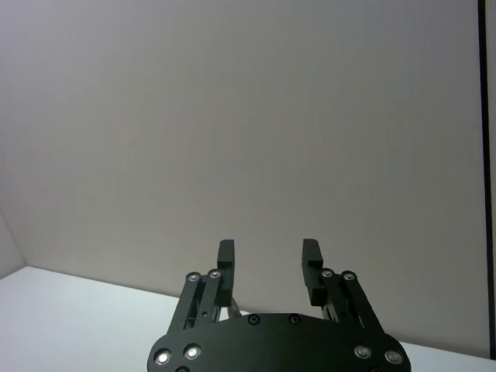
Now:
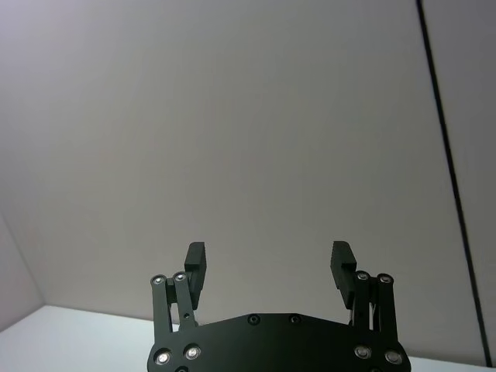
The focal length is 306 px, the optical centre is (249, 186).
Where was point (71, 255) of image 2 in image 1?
[57, 217]
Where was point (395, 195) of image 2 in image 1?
[417, 172]
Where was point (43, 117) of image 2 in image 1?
[28, 64]
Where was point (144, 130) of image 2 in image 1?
[141, 84]
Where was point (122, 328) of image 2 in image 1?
[107, 296]
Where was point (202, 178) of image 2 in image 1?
[202, 142]
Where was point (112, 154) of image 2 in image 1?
[104, 110]
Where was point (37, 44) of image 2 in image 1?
out of view
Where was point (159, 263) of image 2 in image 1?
[149, 231]
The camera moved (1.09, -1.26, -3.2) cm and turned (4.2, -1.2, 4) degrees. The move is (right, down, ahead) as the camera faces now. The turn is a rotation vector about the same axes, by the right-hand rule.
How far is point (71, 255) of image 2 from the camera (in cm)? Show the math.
Same point in image 1: (57, 217)
Lens distortion: small
Corrected for the turn = (57, 217) rotated by (-4.2, 1.2, -4) degrees = (67, 252)
Disparity in x = 67 - 71 = -4 px, too small to triangulate
Depth ~ 65.4 cm
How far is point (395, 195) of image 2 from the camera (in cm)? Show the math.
Same point in image 1: (417, 172)
Lens distortion: small
Corrected for the turn = (417, 172) rotated by (-4.2, 1.2, -4) degrees = (424, 182)
Disparity in x = 424 - 395 = 29 px
Pixels from centre = 424 - 249 = 175 px
Depth = (focal length * move right - pixels from centre * move ahead) / disparity = (306 * 1.09 - 175 * (-3.2)) / 29 = (333.54 - (-560)) / 29 = 893.54 / 29 = 30.8 cm
